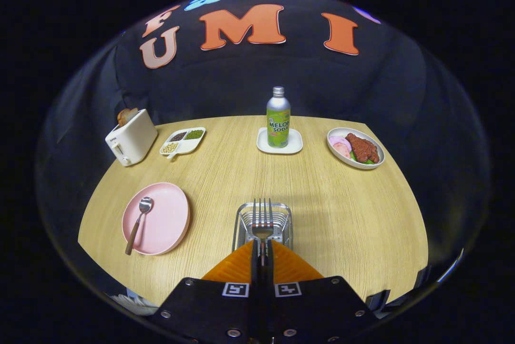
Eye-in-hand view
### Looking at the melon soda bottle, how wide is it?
About 0.060 meters

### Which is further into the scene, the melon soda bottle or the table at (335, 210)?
The melon soda bottle

